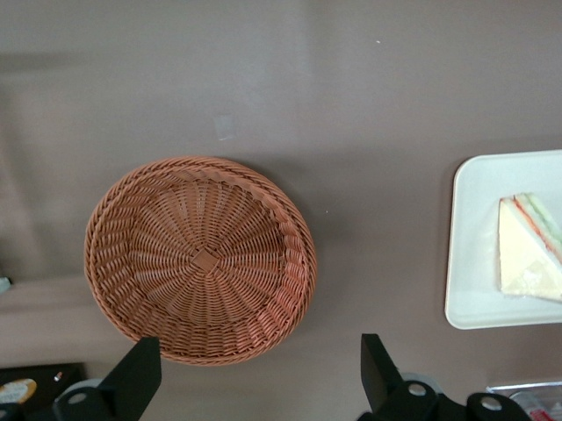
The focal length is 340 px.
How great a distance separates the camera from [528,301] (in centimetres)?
51.6

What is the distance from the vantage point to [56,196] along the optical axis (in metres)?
0.466

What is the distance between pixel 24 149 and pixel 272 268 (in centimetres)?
36.7

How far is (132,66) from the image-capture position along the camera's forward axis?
421mm

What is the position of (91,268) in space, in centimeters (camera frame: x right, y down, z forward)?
(-24.6, 6.8, 43.3)

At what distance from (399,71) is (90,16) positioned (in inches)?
14.99

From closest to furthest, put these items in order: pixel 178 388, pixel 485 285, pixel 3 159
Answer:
pixel 3 159, pixel 485 285, pixel 178 388

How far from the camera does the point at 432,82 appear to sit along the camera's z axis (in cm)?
43.0

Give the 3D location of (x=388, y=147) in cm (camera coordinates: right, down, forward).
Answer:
(13.9, -9.0, 45.2)

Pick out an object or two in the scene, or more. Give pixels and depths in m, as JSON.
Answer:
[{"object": "reddish-brown wicker basket", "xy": [202, 258], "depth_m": 0.477}, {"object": "cream tray", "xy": [466, 264], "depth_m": 0.497}, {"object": "sandwich", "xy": [526, 249], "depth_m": 0.445}]

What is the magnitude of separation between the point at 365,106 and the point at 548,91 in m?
0.235

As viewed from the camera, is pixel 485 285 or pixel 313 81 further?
pixel 485 285

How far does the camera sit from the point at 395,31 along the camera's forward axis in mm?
414

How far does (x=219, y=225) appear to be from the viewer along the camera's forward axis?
466mm

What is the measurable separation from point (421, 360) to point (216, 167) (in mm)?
445

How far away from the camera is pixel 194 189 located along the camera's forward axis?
45.1cm

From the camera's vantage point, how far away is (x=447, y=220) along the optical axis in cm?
48.1

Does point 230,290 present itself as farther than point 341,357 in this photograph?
No
